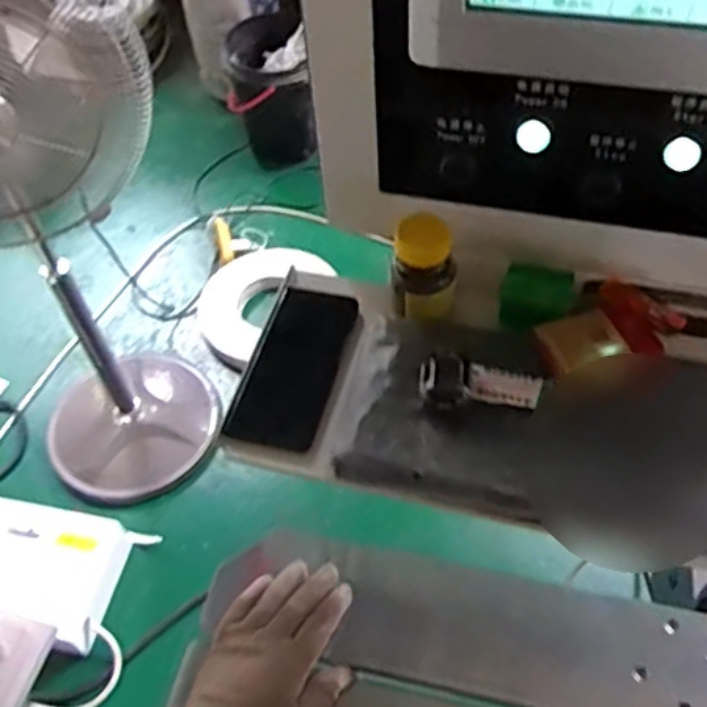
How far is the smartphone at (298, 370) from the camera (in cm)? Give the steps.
Edges: (320, 292), (264, 447)
True size parallel to the image plane ~ 14.7 cm
Size in pixels = sqrt((320 - 264)**2 + (447 - 292)**2) = 165 px
Focal length ~ 740 px
Depth = focal length * true size / size in pixels = 740 * 14.7 / 165 = 65.9 cm
